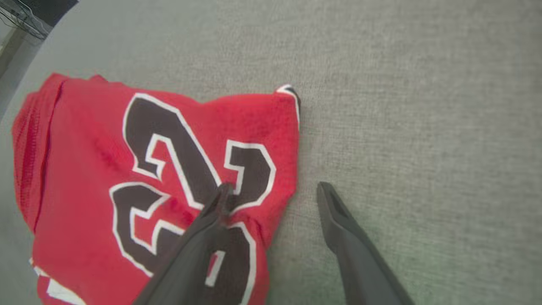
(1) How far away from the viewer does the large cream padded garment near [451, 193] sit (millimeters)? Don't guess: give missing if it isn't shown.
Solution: missing
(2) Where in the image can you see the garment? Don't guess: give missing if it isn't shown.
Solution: [84, 169]
